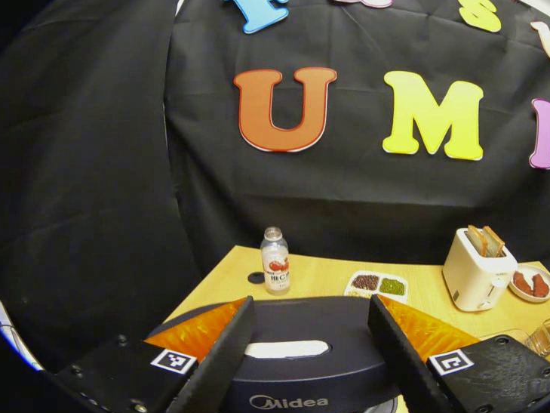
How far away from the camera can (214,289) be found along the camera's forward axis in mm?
583

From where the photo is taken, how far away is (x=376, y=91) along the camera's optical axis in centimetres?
54.4

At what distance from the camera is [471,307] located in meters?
0.35

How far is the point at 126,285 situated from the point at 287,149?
2.428ft

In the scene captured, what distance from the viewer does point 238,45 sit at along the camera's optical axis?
60.0 centimetres

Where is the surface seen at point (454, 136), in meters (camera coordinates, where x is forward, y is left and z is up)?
(0.512, -0.496, 0.228)

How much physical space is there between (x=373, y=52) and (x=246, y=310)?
0.73 metres

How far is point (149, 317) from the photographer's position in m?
0.74

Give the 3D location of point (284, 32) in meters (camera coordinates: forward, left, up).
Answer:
(0.551, 0.006, 0.593)

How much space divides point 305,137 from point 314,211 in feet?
0.80

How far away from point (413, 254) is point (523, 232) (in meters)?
0.43

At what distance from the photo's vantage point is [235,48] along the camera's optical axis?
605 mm

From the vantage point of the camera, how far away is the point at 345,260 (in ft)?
2.39

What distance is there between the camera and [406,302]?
0.44 m

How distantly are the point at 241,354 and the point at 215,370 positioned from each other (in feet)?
0.13

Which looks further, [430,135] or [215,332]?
[430,135]

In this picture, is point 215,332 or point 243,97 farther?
point 243,97

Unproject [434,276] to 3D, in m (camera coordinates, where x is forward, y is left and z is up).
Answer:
(0.527, -0.424, -0.226)

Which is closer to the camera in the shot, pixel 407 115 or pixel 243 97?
pixel 407 115

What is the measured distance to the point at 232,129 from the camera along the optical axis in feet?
2.26

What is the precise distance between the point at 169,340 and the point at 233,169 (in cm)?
66.4
